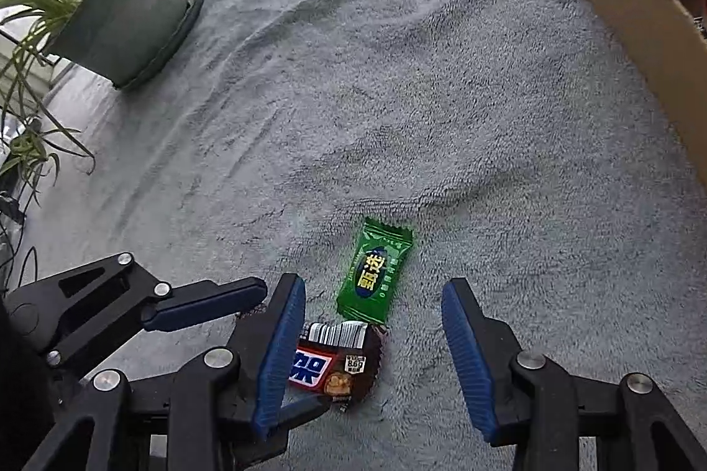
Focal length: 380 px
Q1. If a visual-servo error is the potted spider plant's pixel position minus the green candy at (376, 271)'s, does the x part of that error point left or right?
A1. left

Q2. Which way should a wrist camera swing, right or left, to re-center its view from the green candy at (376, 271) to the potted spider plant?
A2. left

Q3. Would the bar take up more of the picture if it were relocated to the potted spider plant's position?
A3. no

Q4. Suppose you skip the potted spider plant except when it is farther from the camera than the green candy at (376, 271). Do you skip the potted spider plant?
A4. no

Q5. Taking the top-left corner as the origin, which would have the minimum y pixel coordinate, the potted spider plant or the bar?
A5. the potted spider plant

